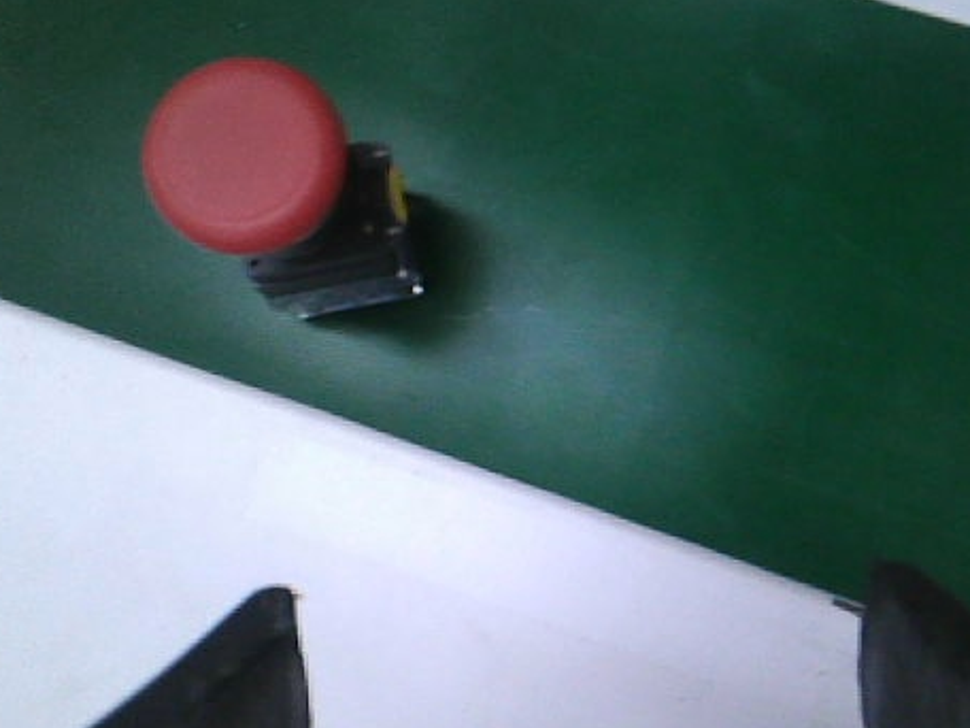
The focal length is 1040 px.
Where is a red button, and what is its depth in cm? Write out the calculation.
Location: (243, 152)
Endpoints: (143, 156), (345, 156)
Apparent size = 345 - 143 = 202 px
True size: about 3.7 cm
Depth = focal length * true size / apparent size = 1040 * 3.7 / 202 = 19.0 cm
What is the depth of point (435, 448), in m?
0.261
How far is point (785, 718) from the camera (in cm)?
31.3
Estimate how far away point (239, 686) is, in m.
0.093
